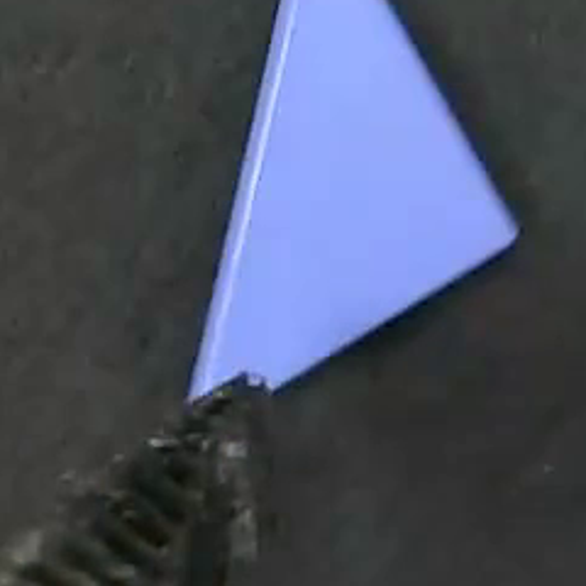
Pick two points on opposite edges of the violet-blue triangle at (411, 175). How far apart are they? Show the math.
Physical size ≈ 3.3 cm
Edge pixels: (248, 138), (500, 196)
Apparent size = sqrt((500 - 248)^2 + (196 - 138)^2) = 259 px
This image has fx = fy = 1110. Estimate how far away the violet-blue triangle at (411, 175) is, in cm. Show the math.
Distance = focal length * physical size / apparent size = 1110 * 3.3 / 259 = 14.1 cm
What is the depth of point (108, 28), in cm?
13.7
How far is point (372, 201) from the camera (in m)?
0.137
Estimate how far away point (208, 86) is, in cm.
14.0
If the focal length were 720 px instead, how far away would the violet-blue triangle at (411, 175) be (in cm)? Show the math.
Distance = focal length * physical size / apparent size = 720 * 3.3 / 259 = 9.2 cm
